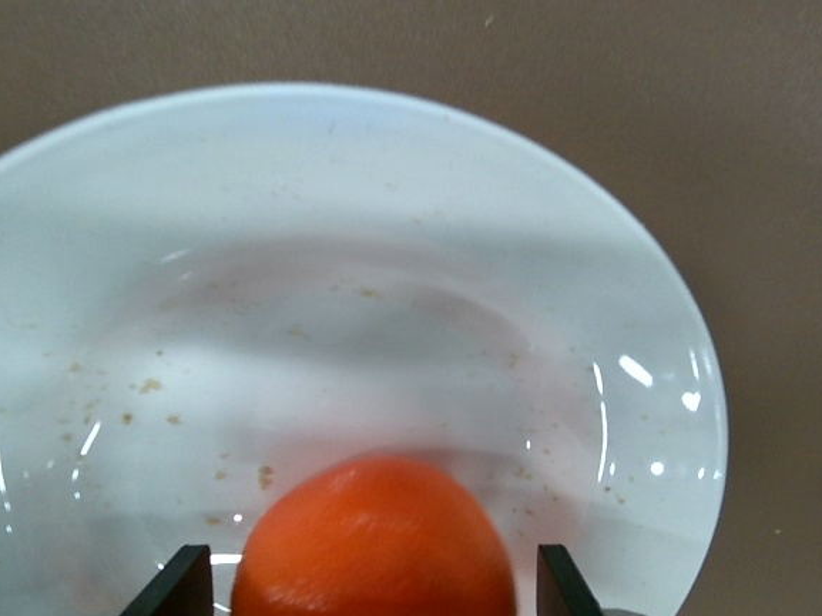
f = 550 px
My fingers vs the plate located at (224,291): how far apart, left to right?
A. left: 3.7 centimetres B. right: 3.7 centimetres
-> A.
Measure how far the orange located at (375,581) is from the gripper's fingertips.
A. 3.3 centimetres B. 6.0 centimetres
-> A.
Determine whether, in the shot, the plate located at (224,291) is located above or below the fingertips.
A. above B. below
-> A.
